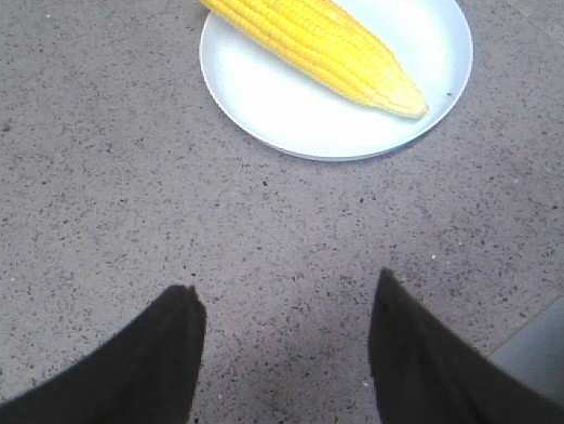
Tell me how far into the scene the plate near (286,119) sits, measured from the camera. Reply in plain English.
Answer: Roughly 34.9cm.
depth from camera for the corn near (301,34)
Reply in plain English.
Answer: It's 32.8cm away.
Guess how far the point at (433,129) is from the lens. Reply in plain English.
Answer: The camera is 34.7cm from the point at (433,129).
